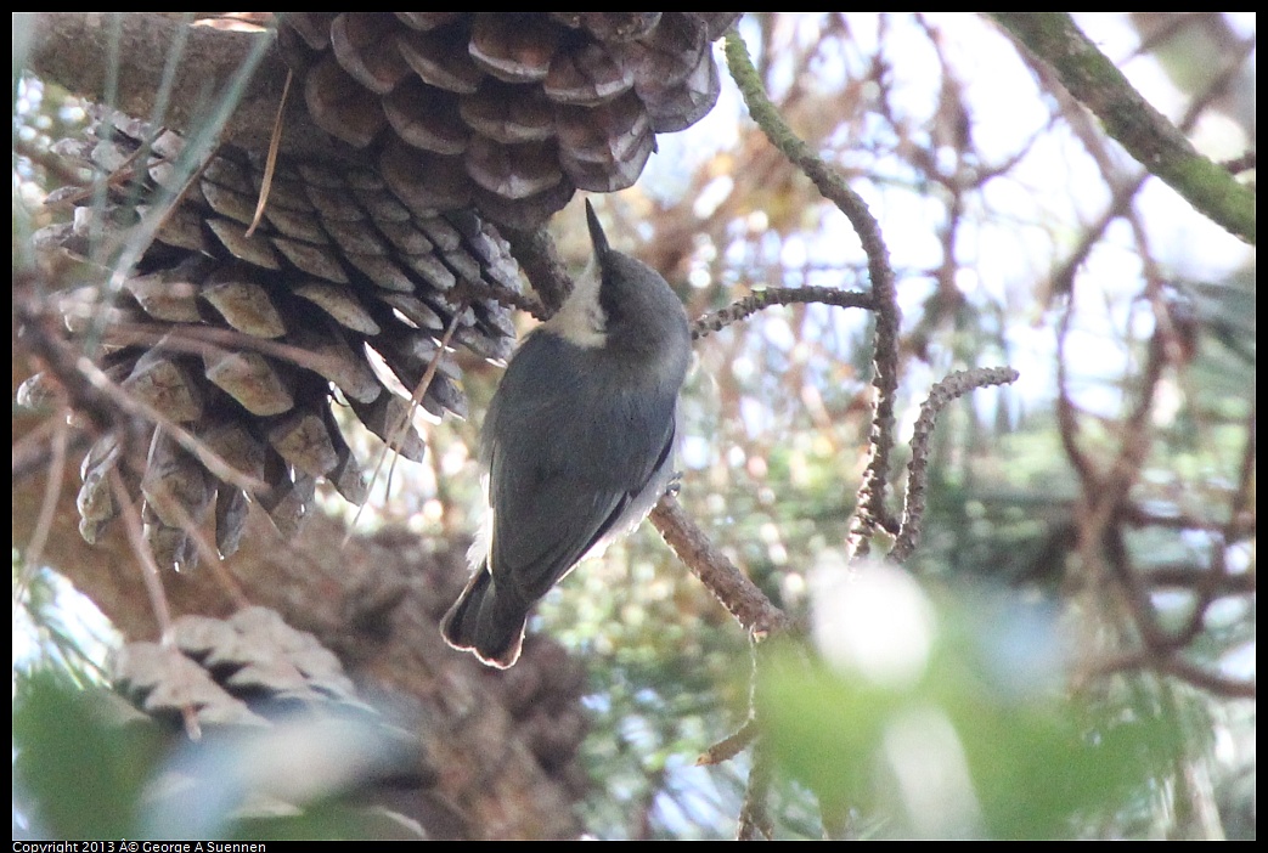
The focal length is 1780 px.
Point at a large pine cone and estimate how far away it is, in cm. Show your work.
Pixel: (265, 327)
Endpoints: (22, 395), (508, 259)
Apparent span = √((508 − 22)² + (395 − 259)²) = 505 px
Actual span ≈ 9.6 cm
Depth = focal length × actual span ÷ apparent span = 1780 × 9.6 ÷ 505 = 33.8 cm
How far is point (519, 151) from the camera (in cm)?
33.5
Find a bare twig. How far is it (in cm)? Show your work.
Pixel: (879, 281)
Endpoints: (734, 33), (894, 527)
Apparent span = √((894 − 734)² + (527 − 33)²) = 519 px
Actual span ≈ 10.7 cm
Depth = focal length × actual span ÷ apparent span = 1780 × 10.7 ÷ 519 = 36.7 cm
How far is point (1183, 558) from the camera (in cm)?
45.1
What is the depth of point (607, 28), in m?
0.327
